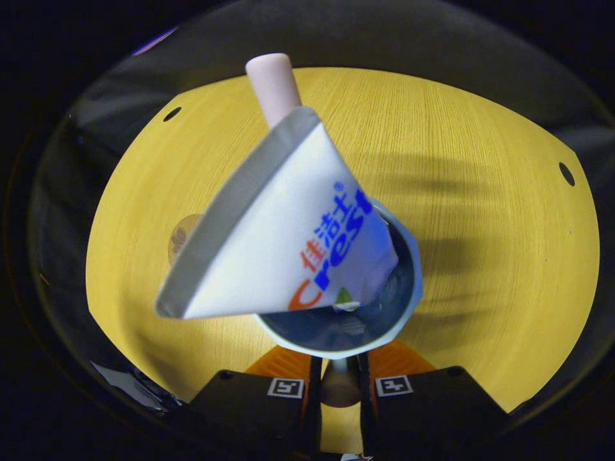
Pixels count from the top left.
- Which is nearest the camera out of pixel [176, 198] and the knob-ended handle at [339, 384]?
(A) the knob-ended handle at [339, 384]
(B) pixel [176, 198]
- A
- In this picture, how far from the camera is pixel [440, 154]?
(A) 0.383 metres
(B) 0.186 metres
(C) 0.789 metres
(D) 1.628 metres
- B
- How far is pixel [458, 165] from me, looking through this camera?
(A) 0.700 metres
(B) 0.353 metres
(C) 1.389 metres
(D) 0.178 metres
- D
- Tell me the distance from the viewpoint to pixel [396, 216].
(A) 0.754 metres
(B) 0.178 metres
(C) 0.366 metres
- B
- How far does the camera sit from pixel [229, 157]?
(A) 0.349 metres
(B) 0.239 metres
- B
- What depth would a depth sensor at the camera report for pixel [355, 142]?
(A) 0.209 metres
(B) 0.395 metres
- A
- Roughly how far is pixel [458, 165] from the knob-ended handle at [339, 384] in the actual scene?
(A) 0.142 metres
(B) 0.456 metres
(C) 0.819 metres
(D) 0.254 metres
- D
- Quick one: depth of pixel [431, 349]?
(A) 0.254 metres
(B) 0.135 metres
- B
